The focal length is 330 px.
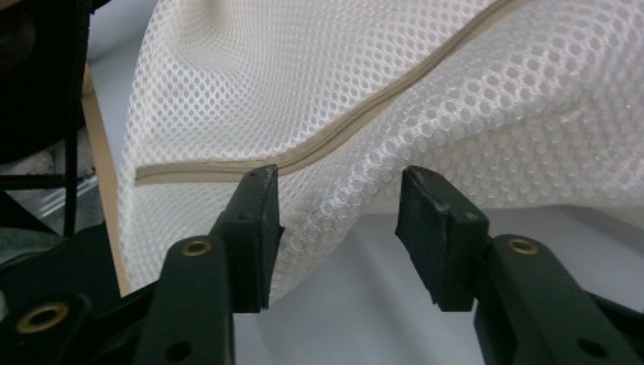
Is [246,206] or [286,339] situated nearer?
[246,206]

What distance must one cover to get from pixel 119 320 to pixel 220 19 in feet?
0.69

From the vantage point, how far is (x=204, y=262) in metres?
0.07

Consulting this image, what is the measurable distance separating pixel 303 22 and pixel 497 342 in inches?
7.26

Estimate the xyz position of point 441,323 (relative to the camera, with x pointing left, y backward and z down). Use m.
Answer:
(-0.052, -0.143, 0.061)

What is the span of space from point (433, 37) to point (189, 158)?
13.8cm

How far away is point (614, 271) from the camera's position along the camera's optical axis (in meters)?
0.14

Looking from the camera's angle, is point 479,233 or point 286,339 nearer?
point 479,233

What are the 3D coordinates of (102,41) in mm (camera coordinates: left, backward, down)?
(243, -364, -158)

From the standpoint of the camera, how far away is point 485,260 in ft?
0.24

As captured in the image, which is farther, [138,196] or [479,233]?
[138,196]

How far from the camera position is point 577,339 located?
5.0 centimetres

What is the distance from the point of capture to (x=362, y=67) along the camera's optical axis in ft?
0.55

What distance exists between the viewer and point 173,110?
0.19m

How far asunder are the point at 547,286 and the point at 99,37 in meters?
0.47

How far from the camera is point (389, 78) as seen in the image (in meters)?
0.16

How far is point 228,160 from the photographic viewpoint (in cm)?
17.1
